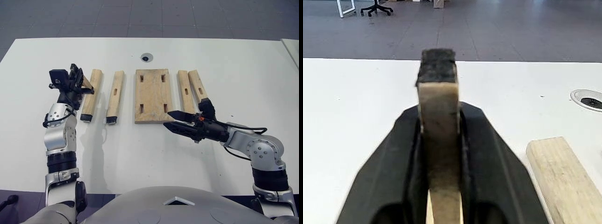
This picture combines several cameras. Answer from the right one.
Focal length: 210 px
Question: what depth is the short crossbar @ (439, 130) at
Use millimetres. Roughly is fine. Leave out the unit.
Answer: 68

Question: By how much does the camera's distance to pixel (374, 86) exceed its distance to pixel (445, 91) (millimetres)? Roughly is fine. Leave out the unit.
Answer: 261

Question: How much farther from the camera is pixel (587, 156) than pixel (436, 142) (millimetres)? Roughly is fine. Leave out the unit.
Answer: 142

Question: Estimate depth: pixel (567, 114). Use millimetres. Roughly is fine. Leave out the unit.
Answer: 274

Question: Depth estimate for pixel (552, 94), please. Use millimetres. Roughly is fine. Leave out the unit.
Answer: 313

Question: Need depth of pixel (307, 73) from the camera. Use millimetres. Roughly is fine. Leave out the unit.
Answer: 356

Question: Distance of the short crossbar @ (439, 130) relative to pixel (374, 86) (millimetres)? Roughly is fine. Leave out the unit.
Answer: 284

